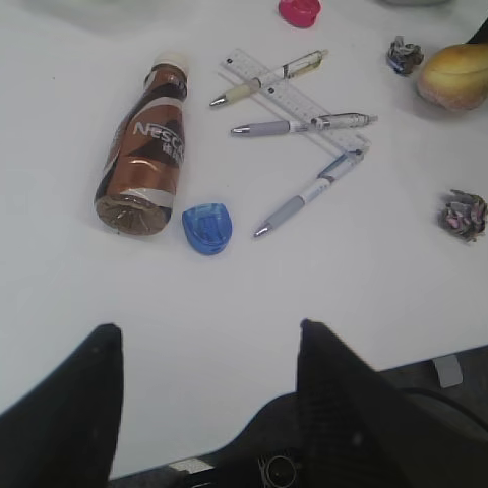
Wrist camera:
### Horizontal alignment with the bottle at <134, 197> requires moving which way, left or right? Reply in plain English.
Left for the bottle at <134, 197>.

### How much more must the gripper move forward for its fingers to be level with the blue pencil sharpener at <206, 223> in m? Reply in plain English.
I'd say 0.27 m.

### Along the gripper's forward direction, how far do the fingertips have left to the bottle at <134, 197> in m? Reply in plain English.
0.23 m from the fingertips.

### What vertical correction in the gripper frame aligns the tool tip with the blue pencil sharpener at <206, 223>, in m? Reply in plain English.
The gripper should go 0.07 m down.

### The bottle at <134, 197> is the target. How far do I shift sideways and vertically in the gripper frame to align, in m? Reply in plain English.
Shift 0.05 m left and 0.03 m down.

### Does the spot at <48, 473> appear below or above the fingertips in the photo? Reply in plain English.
The spot at <48, 473> appears below the fingertips in the photo.

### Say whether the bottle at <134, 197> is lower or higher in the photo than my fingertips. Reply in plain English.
In the photo, the bottle at <134, 197> appears higher than the fingertips.

